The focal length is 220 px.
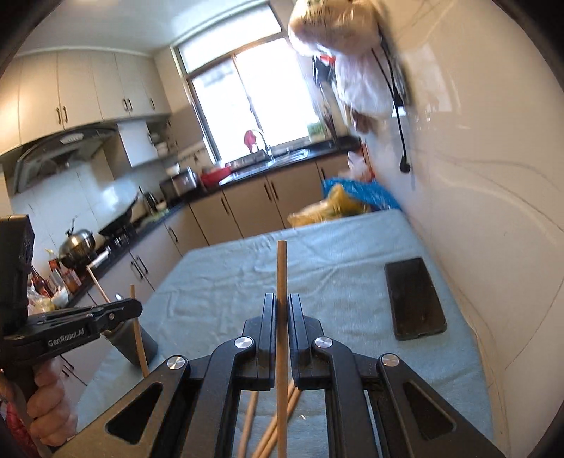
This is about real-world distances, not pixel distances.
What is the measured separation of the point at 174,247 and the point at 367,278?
1455 mm

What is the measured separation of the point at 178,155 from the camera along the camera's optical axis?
2058mm

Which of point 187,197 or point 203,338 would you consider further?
point 187,197

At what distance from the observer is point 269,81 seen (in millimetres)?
1641

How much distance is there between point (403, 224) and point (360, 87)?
1.441 ft

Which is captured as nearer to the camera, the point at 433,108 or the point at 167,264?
the point at 433,108

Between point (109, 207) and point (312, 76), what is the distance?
2107mm

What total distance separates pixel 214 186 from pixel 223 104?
963 mm

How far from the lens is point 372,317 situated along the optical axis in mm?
286

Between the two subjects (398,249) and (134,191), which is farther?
(134,191)

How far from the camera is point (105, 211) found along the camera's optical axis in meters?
1.380

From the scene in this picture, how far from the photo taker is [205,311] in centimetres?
42.2

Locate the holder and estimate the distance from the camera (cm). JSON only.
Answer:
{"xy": [131, 347], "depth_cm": 29.7}

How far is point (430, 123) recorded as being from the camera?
33.4 cm

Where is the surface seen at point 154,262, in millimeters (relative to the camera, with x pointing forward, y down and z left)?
(1269, 125, 817)

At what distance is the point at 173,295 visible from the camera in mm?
517

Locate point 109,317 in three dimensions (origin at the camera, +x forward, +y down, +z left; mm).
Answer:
(134, 63, 143)

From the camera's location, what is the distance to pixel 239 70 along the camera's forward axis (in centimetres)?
158.8
